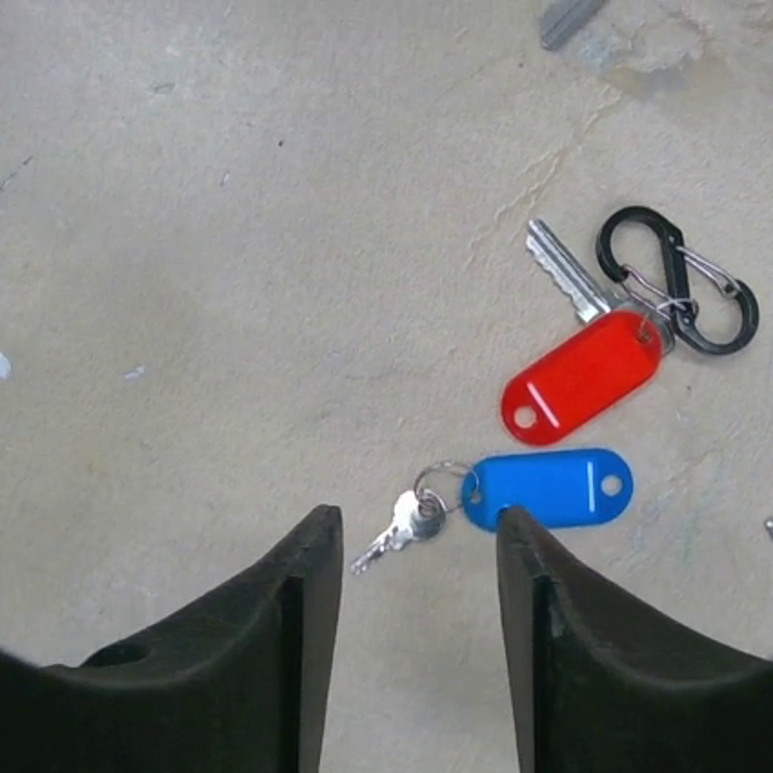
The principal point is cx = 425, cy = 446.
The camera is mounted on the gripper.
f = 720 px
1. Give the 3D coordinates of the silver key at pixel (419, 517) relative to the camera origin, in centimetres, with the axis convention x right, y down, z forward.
(-0.2, 2.0, 20.4)
